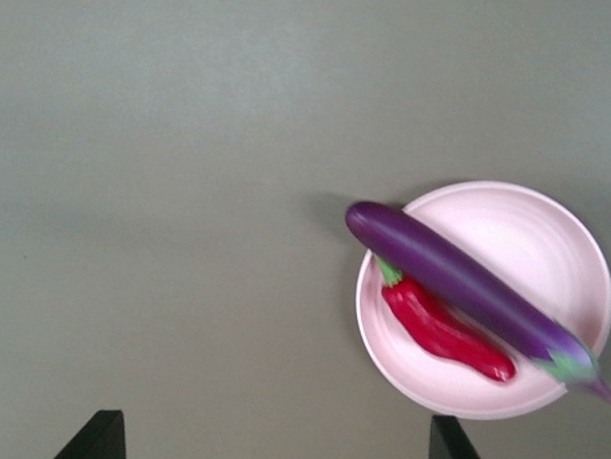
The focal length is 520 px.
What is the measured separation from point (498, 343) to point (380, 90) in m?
0.231

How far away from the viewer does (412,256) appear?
0.376m

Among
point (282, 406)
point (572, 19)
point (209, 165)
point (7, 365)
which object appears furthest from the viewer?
point (7, 365)

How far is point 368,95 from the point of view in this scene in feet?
1.395

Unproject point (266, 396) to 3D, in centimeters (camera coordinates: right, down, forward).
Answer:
(-3.7, 16.2, 49.5)

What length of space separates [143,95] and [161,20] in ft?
0.211

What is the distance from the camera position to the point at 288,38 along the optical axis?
0.428 m

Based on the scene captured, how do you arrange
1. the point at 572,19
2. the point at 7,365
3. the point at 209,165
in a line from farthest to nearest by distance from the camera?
the point at 7,365 → the point at 209,165 → the point at 572,19

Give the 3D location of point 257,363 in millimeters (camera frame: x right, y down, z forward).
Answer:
(-46, 128, 490)

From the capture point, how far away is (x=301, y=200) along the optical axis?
17.82 inches

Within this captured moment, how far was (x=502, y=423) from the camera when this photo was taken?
1.493ft

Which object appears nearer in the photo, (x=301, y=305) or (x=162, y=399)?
(x=301, y=305)

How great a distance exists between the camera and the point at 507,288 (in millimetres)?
382

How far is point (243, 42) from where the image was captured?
436 mm

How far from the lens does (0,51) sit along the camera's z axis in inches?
18.86

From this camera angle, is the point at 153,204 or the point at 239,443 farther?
the point at 239,443

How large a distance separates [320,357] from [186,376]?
13.7cm

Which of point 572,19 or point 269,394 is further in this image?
point 269,394

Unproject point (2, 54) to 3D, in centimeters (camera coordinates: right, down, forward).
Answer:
(-27.8, -16.0, 47.9)

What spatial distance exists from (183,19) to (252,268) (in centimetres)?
22.1

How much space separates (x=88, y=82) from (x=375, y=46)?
0.836 feet

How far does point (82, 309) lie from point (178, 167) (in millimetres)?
181

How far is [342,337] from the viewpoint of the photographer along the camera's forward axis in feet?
1.539
